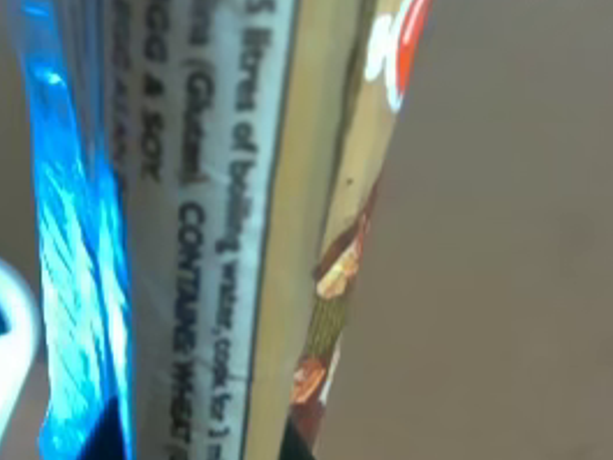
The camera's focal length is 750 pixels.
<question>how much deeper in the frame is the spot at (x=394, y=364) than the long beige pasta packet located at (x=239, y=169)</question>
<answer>26.6 centimeters behind.</answer>
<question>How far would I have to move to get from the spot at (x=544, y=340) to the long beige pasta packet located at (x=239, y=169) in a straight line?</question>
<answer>27.4 centimeters</answer>
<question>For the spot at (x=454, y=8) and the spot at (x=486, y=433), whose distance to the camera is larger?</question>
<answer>The spot at (x=486, y=433) sits farther back.</answer>
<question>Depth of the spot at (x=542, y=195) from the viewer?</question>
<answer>About 26.6 centimeters from the camera.</answer>
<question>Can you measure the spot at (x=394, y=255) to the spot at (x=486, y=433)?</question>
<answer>I get 10.7 centimeters.</answer>
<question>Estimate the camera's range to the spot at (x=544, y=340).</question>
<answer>Estimated at 30.7 centimeters.</answer>
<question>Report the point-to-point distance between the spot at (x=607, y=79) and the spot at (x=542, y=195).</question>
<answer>Somewhere around 4.5 centimeters.</answer>
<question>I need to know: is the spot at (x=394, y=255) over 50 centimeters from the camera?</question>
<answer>No.</answer>
